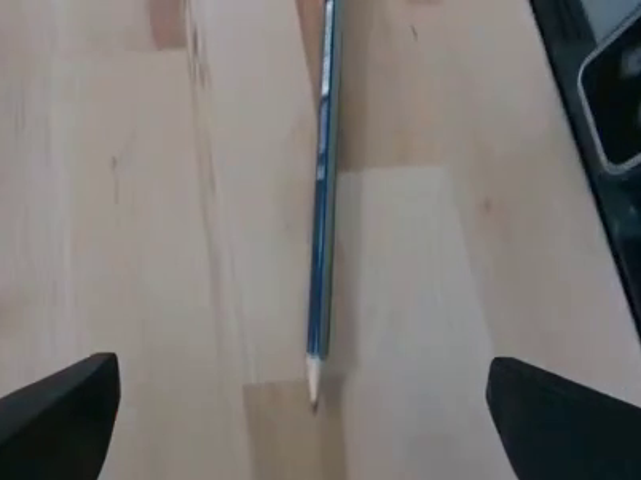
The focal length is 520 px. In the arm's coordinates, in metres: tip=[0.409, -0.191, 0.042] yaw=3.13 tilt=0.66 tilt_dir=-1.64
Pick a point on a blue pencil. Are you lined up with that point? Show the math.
Blue pencil: pixel (319, 224)
Where the gripper would land if it went straight down: (292, 408)
Offset right in the image: about 0.009 m
Offset up in the image: about 0.061 m
Image right, in the arm's axes = (cos(yaw), sin(yaw)) = (cos(3.13), sin(3.13)) = (-1.000, 0.012)
Image up, in the arm's axes = (-sin(yaw), cos(yaw)) = (-0.012, -1.000)
Move = offset right * image right + offset up * image up = 0.009 * (-1.000, 0.012) + 0.061 * (-0.012, -1.000) = (-0.010, -0.061) m
Target = tip + move = (0.409, -0.191) + (-0.010, -0.061) = (0.399, -0.252) m
Distance to move = sqrt((-0.010)^2 + (-0.061)^2) = 0.062 m
Lined up (within 0.02 m)? 0.062 >= 0.02, so no
